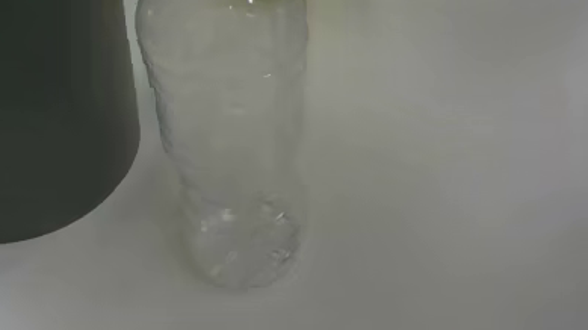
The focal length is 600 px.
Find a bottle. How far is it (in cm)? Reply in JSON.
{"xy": [221, 31], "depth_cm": 19.3}
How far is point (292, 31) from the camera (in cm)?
20.4
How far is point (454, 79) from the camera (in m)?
0.407
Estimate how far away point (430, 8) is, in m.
0.460
